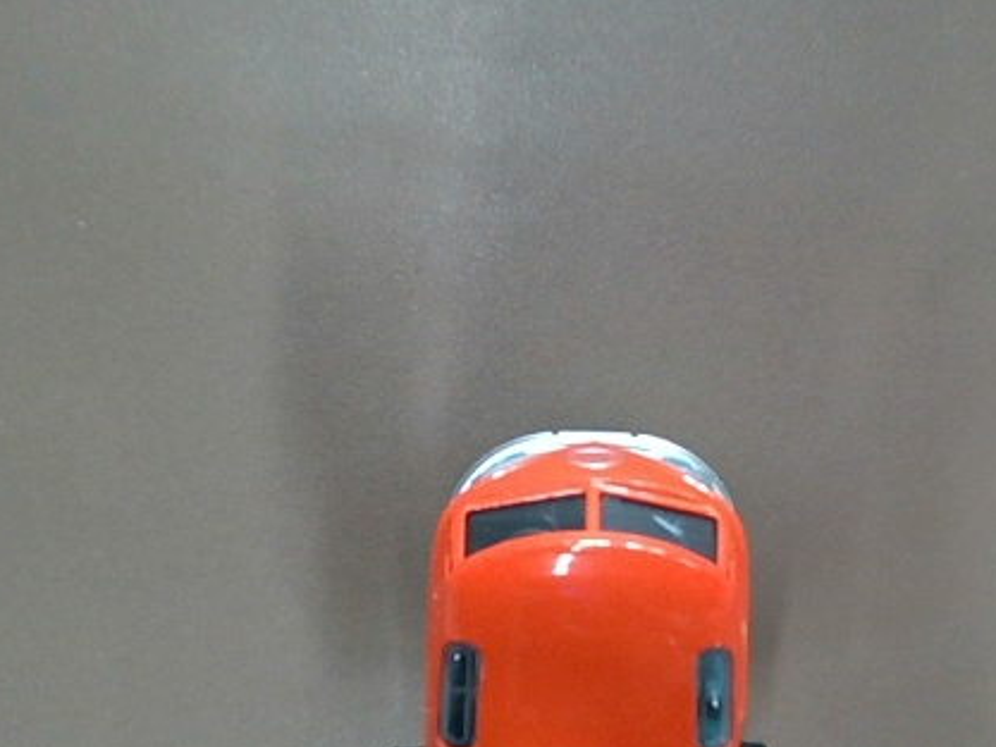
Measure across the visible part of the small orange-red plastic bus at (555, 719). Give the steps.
True span: about 4.2 cm
Endpoints: (428, 719), (741, 719)
Span in pixels = 741 - 428 = 313 px
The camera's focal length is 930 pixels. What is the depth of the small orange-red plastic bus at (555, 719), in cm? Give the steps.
Depth = focal length * true span / span in pixels = 930 * 4.2 / 313 = 12.5 cm
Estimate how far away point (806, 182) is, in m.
0.168
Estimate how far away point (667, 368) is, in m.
0.168
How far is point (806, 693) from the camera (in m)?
0.173
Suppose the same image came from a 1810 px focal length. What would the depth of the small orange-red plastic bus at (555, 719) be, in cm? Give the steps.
Depth = focal length * true span / span in pixels = 1810 * 4.2 / 313 = 24.3 cm
